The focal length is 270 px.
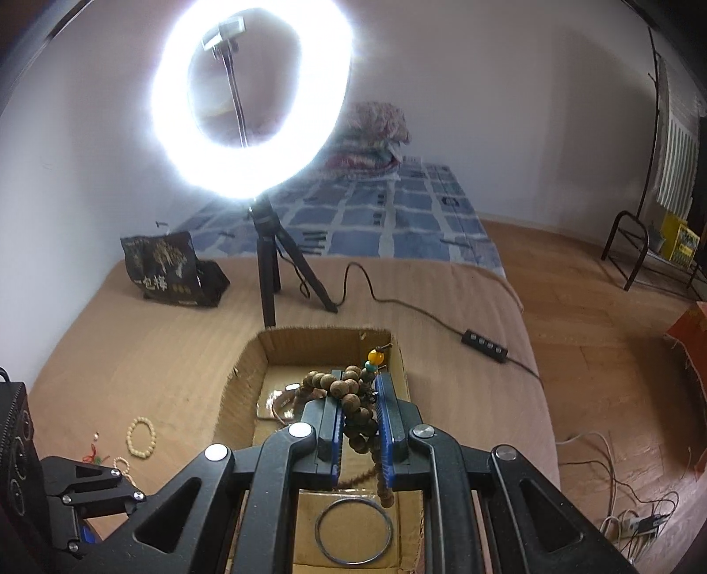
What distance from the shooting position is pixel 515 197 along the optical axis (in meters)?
1.317

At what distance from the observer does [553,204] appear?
1.267 m

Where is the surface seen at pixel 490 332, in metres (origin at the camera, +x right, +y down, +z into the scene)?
(0.204, 0.038, 0.373)

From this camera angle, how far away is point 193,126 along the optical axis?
235mm

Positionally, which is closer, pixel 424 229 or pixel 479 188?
pixel 424 229

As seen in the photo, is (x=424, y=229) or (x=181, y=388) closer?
(x=181, y=388)

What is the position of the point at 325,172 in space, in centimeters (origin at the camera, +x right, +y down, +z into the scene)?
(-11.7, -53.3, 98.1)

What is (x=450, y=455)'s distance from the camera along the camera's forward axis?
0.065 metres

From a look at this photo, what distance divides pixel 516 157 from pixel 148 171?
67.32 inches

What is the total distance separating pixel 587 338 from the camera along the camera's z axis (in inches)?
29.10

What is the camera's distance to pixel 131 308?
0.441 m

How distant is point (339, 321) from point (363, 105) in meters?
0.846

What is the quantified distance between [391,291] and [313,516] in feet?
1.146

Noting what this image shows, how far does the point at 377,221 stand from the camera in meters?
0.693

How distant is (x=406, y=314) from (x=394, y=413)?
32.8 centimetres

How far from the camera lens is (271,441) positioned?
72mm

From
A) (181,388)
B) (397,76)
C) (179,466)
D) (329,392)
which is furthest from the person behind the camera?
(397,76)
